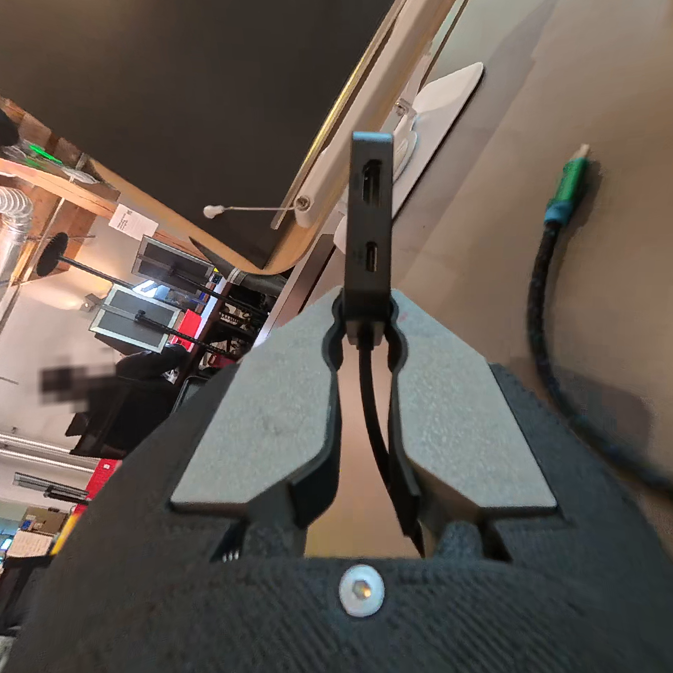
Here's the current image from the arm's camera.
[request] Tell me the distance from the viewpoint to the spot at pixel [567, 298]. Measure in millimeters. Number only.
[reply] 160
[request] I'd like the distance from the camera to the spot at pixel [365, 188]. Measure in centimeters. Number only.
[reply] 11
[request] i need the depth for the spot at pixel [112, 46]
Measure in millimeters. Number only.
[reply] 352
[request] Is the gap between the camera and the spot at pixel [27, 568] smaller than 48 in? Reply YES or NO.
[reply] NO.
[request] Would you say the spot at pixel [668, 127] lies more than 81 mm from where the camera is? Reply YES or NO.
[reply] YES.
